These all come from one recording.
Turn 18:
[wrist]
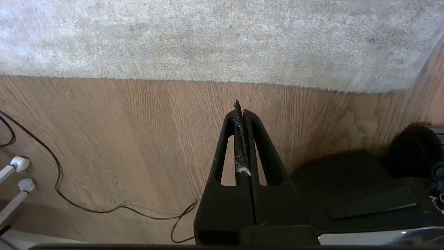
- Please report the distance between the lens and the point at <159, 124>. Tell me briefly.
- 53.0 cm, roughly.
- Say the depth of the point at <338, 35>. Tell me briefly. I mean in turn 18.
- Maybe 35.8 cm.
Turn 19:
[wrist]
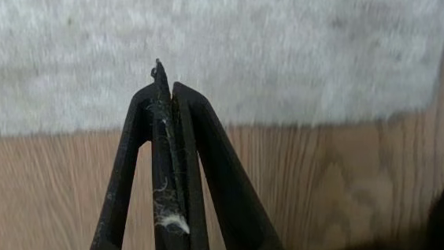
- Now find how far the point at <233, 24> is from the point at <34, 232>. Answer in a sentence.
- They're about 29.2 cm apart.
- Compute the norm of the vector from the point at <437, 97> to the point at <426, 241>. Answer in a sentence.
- The distance is about 17.4 cm.
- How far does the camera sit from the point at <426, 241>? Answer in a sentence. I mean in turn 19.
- It's roughly 60.6 cm from the lens.
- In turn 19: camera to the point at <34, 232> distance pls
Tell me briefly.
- Roughly 50.4 cm from the viewpoint.
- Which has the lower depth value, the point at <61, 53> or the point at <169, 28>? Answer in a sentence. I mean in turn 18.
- The nearer one is the point at <169, 28>.
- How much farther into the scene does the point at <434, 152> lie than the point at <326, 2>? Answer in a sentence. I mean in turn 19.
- The gap is 10.5 cm.
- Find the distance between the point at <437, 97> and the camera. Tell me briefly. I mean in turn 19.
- 52.8 cm.
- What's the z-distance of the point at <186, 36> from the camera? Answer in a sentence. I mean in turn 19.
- It's 44.2 cm away.
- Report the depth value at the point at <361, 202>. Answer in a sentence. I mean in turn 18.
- The point at <361, 202> sits about 33.2 cm away.
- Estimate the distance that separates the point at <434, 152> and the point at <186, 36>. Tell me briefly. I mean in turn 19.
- Just about 28.6 cm.
